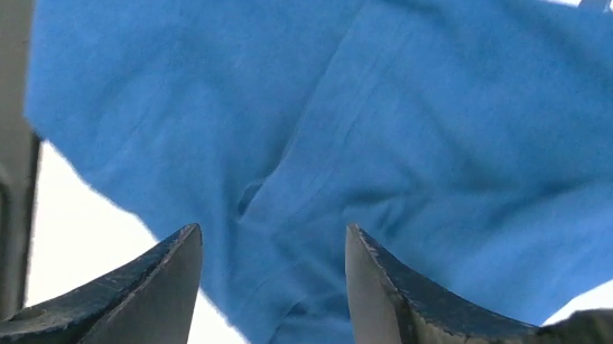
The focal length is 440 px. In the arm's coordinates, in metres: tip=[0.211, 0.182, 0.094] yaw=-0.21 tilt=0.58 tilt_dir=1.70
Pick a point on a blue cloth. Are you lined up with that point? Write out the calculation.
Blue cloth: at (253, 80)
Spot straight below the gripper: (305, 177)
Gap right in the picture: about -0.027 m
Gap up in the picture: about 0.042 m
Picture right, in the arm's axes = (cos(yaw), sin(yaw)) = (cos(-0.21), sin(-0.21)) = (0.978, -0.208)
Picture up, in the arm's axes = (-sin(yaw), cos(yaw)) = (0.208, 0.978)
Move = gap right * picture right + gap up * picture up = -0.027 * (0.978, -0.208) + 0.042 * (0.208, 0.978) = (-0.018, 0.047) m
Target = tip + move = (0.211, 0.182) + (-0.018, 0.047) = (0.193, 0.229) m
Length of the move = sqrt((-0.018)^2 + 0.047^2) = 0.050 m
Lined up (within 0.02 m)? 0.050 >= 0.02, so no
